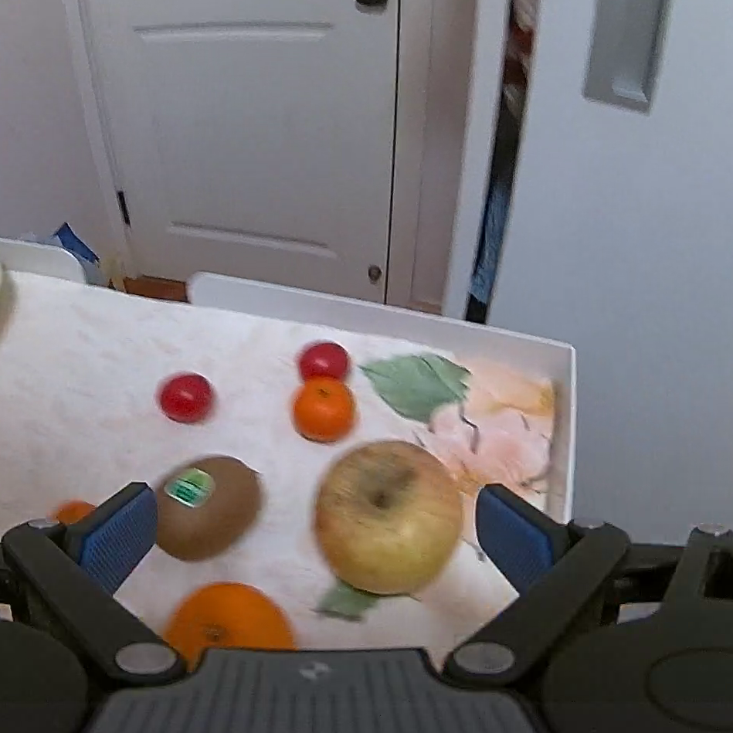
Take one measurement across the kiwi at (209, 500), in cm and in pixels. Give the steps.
True size ≈ 5.3 cm
Edges: (209, 456), (210, 558)
Size in pixels = √((210 − 209)² + (558 − 456)²) = 102 px
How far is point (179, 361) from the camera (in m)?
0.396
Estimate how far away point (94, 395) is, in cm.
37.3
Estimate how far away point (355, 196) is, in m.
1.315
